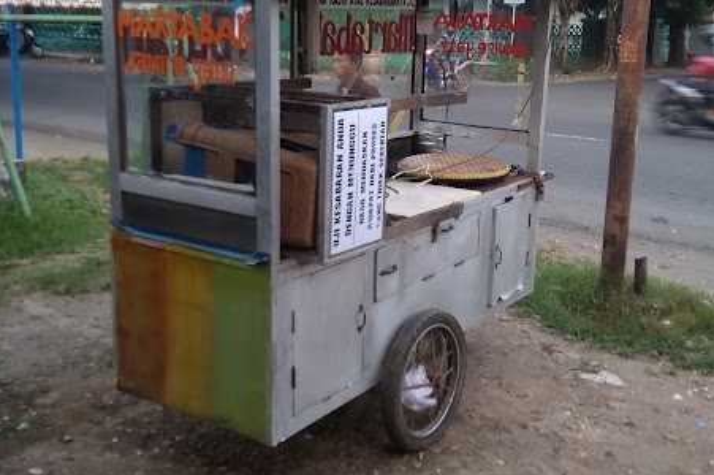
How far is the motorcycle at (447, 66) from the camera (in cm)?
511.7
